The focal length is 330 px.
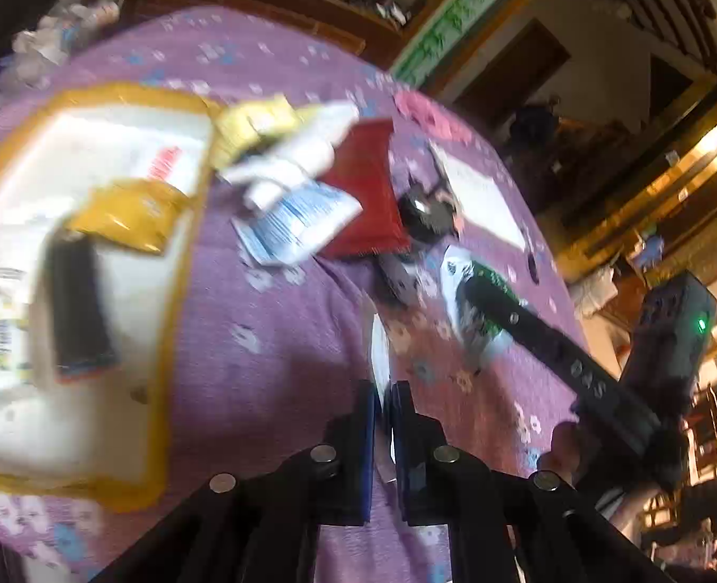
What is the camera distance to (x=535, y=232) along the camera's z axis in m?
0.598

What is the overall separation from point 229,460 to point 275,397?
0.157 feet

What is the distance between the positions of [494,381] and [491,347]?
10.7 centimetres

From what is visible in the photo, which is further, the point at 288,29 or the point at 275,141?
the point at 288,29

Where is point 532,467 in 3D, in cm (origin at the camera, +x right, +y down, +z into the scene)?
(16.7, 17.0, 24.8)

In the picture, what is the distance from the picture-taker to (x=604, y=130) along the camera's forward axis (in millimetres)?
2520

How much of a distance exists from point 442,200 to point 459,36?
131.9 centimetres

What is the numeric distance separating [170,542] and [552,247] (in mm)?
2482

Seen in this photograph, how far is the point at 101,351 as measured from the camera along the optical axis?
0.384ft

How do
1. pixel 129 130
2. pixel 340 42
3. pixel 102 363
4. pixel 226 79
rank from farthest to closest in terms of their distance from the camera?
1. pixel 340 42
2. pixel 226 79
3. pixel 129 130
4. pixel 102 363

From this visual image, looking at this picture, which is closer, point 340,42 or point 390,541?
point 390,541

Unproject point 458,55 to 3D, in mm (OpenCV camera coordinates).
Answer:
(408, -1018, 1080)

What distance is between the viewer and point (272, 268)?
0.230 m

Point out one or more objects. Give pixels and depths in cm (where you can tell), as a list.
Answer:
- white packet [379,352]
- yellow-rimmed tray [170,277]: 18.1 cm

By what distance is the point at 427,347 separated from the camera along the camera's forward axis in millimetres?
267

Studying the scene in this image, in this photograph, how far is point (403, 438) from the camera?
0.086 metres

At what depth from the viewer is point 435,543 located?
0.162 meters

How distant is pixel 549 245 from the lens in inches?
81.09
